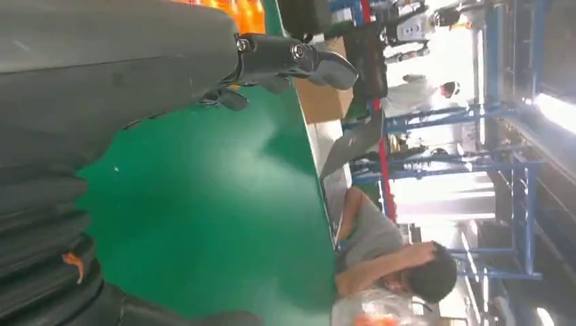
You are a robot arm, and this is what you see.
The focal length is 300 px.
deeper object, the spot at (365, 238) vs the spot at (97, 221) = The spot at (365, 238)
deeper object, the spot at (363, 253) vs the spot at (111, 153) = The spot at (363, 253)
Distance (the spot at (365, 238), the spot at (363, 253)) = 2.8 inches
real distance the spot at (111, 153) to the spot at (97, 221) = 3.0 inches
